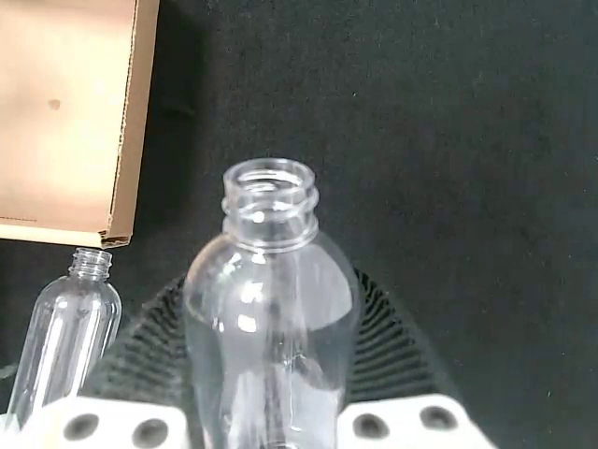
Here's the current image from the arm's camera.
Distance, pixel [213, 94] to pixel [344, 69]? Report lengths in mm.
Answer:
about 82 millimeters
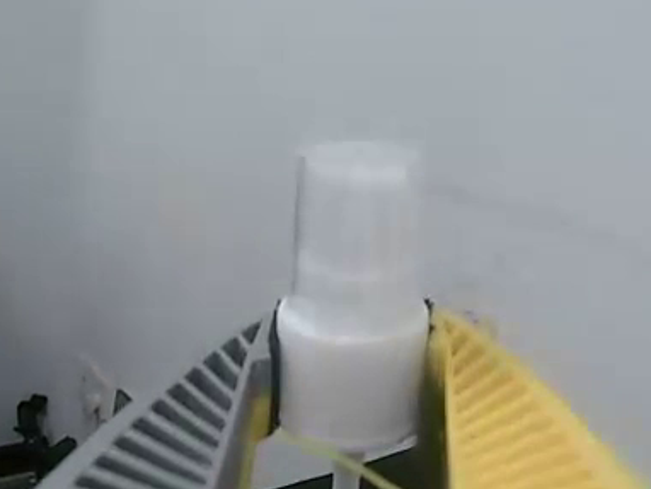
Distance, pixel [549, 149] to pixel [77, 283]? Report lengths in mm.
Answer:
about 1055 millimeters
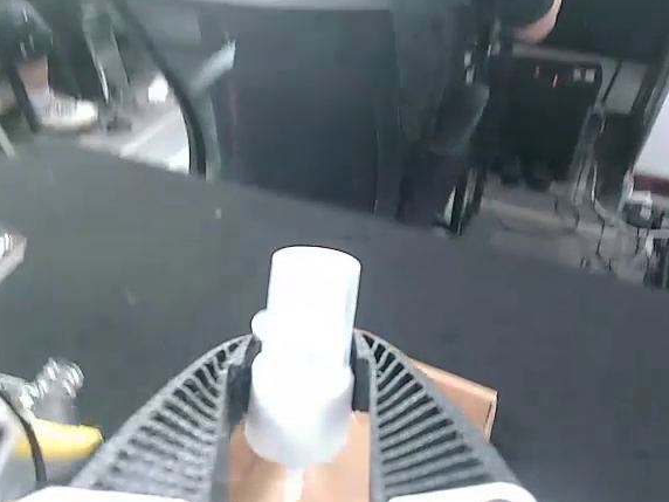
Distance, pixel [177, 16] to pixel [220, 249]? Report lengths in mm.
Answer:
about 365 millimeters
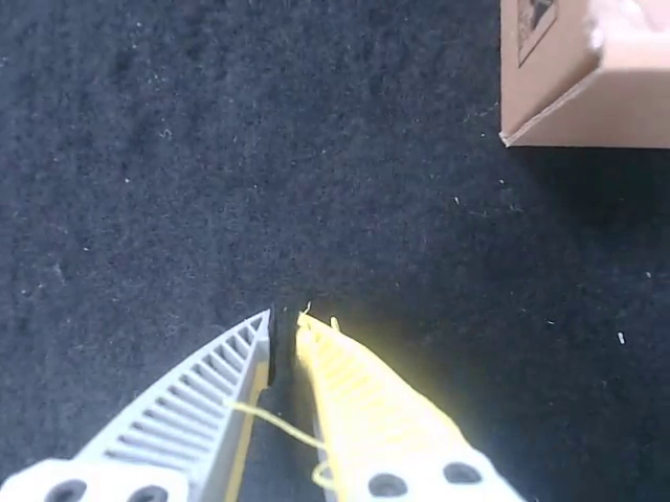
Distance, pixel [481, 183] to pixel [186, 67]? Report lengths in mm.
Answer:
about 93 millimeters
